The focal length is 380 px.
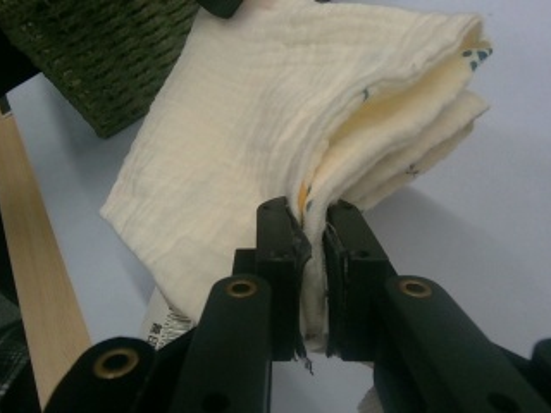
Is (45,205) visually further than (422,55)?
Yes

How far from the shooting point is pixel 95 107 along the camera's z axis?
0.31m

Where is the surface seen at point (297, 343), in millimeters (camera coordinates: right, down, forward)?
(5, 30, 81)

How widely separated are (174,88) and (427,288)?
164 mm

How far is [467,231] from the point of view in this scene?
0.20m

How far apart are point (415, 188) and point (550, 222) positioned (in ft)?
0.23

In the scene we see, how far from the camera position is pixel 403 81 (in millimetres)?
110

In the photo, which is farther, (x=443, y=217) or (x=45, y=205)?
(x=45, y=205)

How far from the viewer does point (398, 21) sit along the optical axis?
13.7 cm

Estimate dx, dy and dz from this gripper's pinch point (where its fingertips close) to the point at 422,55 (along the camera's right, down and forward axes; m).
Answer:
(0.037, -0.052, 0.001)

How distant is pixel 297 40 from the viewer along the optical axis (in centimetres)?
16.8

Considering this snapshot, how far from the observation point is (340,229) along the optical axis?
3.48 inches

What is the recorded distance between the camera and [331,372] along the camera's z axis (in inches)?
7.19

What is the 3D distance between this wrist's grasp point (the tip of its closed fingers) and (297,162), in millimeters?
20

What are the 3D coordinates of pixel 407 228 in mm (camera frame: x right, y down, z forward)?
(75, 12, 213)

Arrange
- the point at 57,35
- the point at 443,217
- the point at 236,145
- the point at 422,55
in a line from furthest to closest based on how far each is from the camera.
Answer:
the point at 57,35
the point at 443,217
the point at 236,145
the point at 422,55

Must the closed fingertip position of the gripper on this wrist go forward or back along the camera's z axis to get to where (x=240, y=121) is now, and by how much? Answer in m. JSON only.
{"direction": "forward", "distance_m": 0.055}

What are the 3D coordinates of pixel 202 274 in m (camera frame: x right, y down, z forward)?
(-0.025, 0.023, 0.127)

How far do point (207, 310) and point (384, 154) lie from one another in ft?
0.24

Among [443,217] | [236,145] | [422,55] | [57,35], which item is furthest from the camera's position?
[57,35]

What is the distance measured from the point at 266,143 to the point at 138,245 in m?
0.07

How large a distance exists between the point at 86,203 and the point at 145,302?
111 millimetres

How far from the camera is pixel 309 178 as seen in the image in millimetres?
108

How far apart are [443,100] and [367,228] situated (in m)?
0.05

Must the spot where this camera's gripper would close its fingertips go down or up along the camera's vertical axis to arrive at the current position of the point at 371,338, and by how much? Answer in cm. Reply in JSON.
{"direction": "down", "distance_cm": 2.0}

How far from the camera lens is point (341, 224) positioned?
3.59 inches

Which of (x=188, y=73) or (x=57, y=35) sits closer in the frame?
(x=188, y=73)
